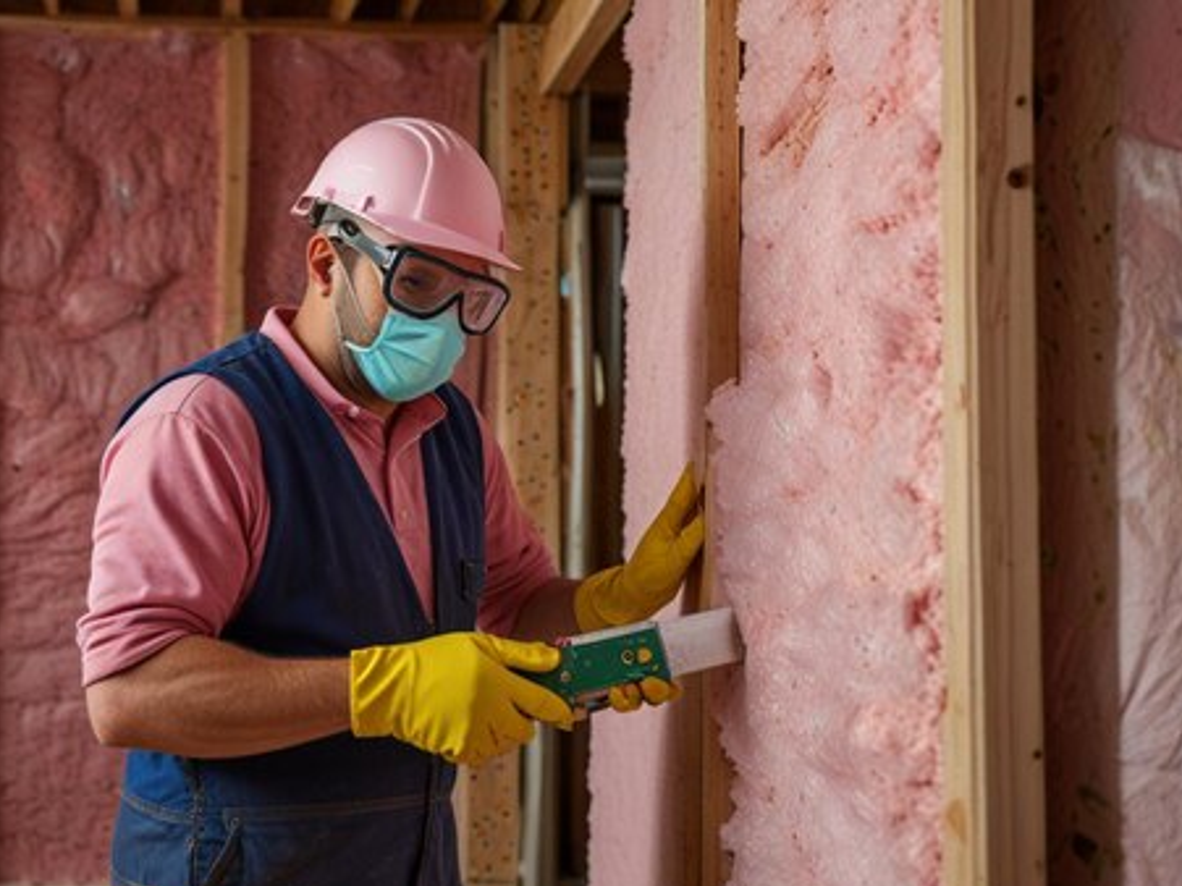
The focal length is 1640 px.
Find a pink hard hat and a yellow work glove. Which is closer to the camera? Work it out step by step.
Pink hard hat: at (415, 187), depth ~ 201.5 cm
Yellow work glove: at (454, 695), depth ~ 182.7 cm
Depths: 182.7 < 201.5
Closer: yellow work glove
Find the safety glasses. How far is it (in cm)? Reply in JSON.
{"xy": [428, 281], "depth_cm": 201.9}
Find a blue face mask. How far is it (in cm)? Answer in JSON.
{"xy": [410, 355], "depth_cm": 201.8}
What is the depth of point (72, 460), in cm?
372.4
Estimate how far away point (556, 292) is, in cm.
374.2
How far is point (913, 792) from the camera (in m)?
1.61
